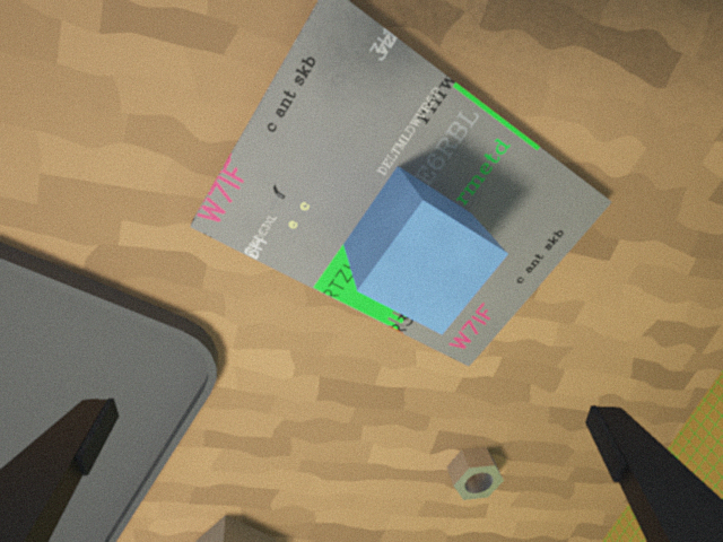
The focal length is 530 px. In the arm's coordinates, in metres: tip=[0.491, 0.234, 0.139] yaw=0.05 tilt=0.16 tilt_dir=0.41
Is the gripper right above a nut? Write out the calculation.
Nut: at (471, 465)
Where the gripper would land: (306, 181)
Gap right in the picture ≈ 0.106 m
Gap up in the picture ≈ -0.205 m
Picture right, in the arm's axes = (cos(yaw), sin(yaw)) = (cos(0.05), sin(0.05)) = (0.999, 0.050)
Picture up, in the arm's axes = (-sin(yaw), cos(yaw)) = (-0.050, 0.999)
Move = gap right · picture right + gap up · picture up = 0.106 · (0.999, 0.050) + (-0.205) · (-0.050, 0.999) = (0.116, -0.199) m
Target = tip + move = (0.491, 0.234) + (0.116, -0.199) = (0.607, 0.035) m
Distance to move = √(0.116² + (-0.199)²) = 0.230 m
Lined up (within 0.02 m)? 0.230 ≥ 0.02, so no
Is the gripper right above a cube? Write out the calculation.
Cube: at (420, 252)
Where the gripper would land: (306, 181)
Gap right in the picture ≈ 0.045 m
Gap up in the picture ≈ -0.018 m
Picture right, in the arm's axes = (cos(yaw), sin(yaw)) = (cos(0.05), sin(0.05)) = (0.999, 0.050)
Picture up, in the arm's axes = (-sin(yaw), cos(yaw)) = (-0.050, 0.999)
Move = gap right · picture right + gap up · picture up = 0.045 · (0.999, 0.050) + (-0.018) · (-0.050, 0.999) = (0.046, -0.016) m
Target = tip + move = (0.491, 0.234) + (0.046, -0.016) = (0.537, 0.218) m
Distance to move = √(0.046² + (-0.016)²) = 0.049 m
Lined up (within 0.02 m)? 0.049 ≥ 0.02, so no
